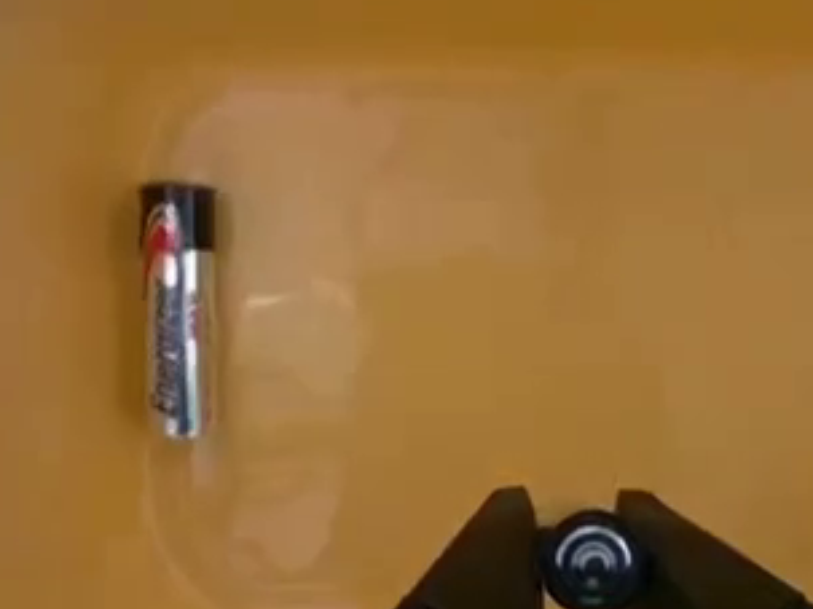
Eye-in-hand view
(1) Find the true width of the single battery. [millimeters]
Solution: 11 mm
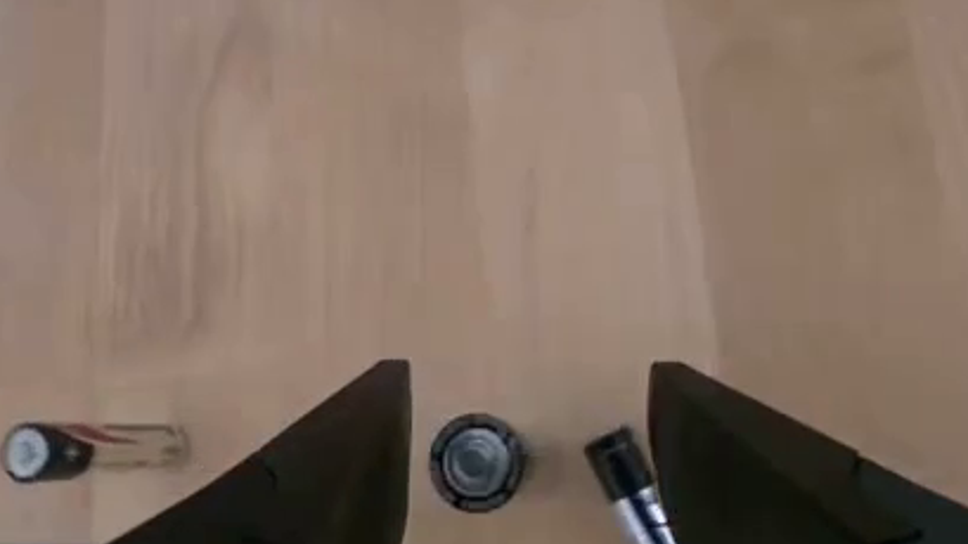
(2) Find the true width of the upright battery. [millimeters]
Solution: 14 mm
